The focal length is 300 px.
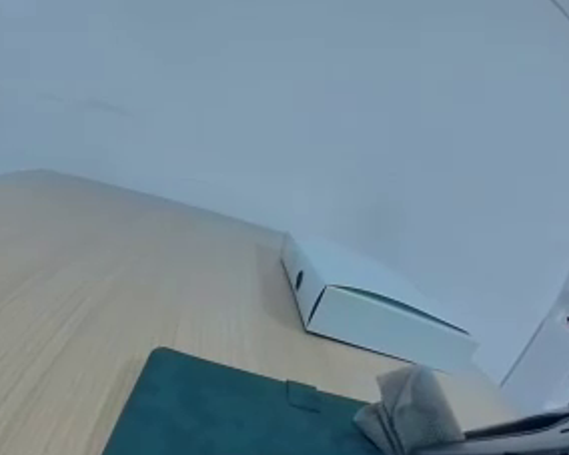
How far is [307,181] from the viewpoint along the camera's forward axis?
3.123 ft

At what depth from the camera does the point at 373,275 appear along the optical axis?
426mm

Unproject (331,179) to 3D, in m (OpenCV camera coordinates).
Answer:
(0.146, -0.151, 0.964)

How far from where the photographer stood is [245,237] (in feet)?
2.234

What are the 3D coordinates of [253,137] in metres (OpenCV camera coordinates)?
(-0.088, -0.266, 0.904)

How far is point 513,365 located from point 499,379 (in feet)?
0.366

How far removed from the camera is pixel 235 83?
34.32 inches

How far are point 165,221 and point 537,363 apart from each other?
181.1 centimetres

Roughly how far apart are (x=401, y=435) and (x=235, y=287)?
11.02 inches

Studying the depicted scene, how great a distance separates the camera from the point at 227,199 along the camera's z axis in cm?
91.7

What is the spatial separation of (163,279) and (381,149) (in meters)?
0.841

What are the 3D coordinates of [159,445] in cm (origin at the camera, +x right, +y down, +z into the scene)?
(-6.0, 10.2, 11.2)

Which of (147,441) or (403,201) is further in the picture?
(403,201)

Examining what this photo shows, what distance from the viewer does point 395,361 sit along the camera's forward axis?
33.1cm

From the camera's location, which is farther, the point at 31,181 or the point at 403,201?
the point at 403,201

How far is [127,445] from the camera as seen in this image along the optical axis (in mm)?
106

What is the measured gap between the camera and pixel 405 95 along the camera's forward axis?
0.959m

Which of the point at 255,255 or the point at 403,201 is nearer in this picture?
the point at 255,255

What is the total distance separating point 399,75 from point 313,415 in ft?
3.440

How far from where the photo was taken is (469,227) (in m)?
1.080

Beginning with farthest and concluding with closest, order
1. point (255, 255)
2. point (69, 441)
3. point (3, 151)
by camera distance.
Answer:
point (3, 151)
point (255, 255)
point (69, 441)

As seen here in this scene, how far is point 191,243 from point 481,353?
1419mm

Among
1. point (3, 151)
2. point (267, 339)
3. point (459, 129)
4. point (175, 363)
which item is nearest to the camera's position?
point (175, 363)
